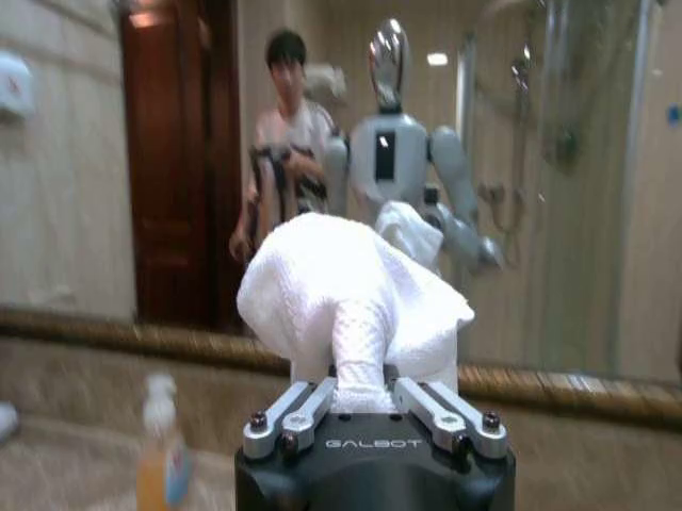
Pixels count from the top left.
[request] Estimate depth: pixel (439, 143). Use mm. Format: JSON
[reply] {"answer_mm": 1089}
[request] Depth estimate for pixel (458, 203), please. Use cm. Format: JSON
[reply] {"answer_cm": 108.8}
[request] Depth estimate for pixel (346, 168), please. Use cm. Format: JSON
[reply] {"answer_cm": 120.1}
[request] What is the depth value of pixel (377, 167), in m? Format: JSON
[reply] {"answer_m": 1.139}
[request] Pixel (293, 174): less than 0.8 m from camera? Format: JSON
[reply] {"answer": false}
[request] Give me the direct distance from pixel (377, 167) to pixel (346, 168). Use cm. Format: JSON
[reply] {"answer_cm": 11.9}
